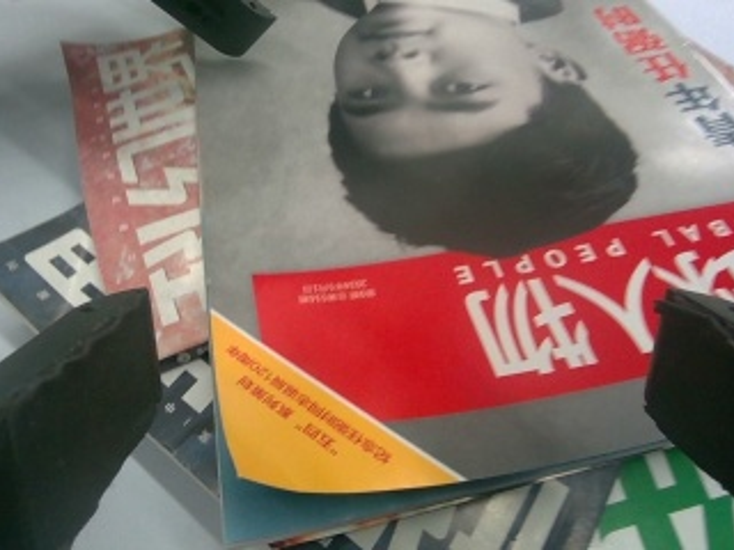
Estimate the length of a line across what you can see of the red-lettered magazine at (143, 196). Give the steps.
Actual size ≈ 3.9 cm
Opposite edges: (86, 204), (200, 189)
Size in pixels = √((200 - 86)² + (204 - 189)²) = 115 px
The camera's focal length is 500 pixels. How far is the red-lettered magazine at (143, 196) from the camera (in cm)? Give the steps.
Distance from the camera = focal length · actual size / size in pixels = 500 · 3.9 / 115 = 17.0 cm
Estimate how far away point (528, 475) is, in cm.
11.6
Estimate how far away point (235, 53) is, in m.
0.192
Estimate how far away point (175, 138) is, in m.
0.185
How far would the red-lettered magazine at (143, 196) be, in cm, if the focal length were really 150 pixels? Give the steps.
Distance from the camera = focal length · actual size / size in pixels = 150 · 3.9 / 115 = 5.1 cm
